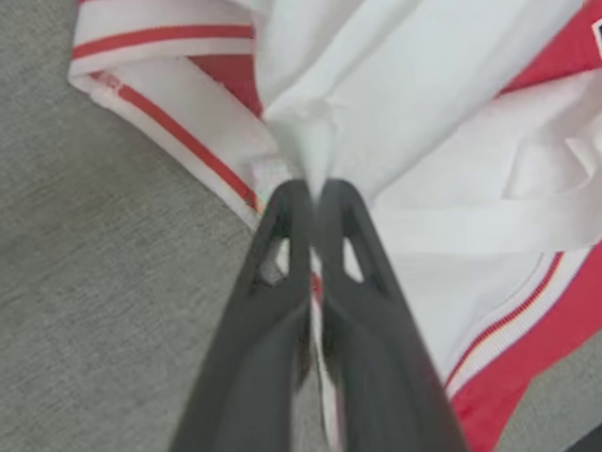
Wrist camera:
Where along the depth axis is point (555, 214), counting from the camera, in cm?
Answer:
18.8 centimetres
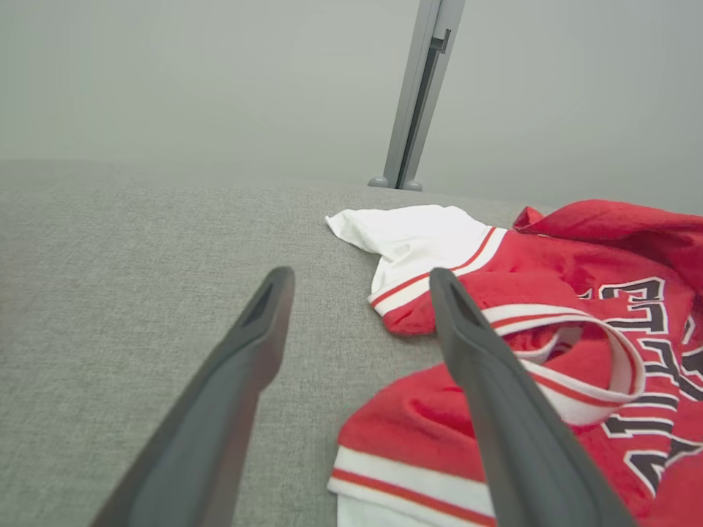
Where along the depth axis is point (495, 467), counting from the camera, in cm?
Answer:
6.2 centimetres
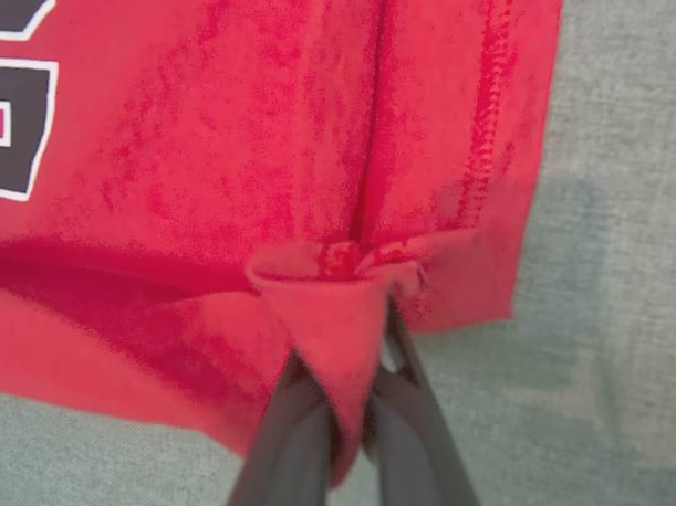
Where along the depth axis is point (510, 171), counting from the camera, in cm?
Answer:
12.5 centimetres
